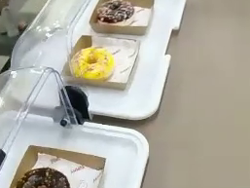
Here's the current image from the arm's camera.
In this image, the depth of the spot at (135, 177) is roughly 55 cm.
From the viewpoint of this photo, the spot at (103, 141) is 61 cm away.
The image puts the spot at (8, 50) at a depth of 166 cm.
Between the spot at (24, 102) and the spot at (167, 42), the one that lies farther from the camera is the spot at (167, 42).
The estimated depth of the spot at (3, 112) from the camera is 45 cm.
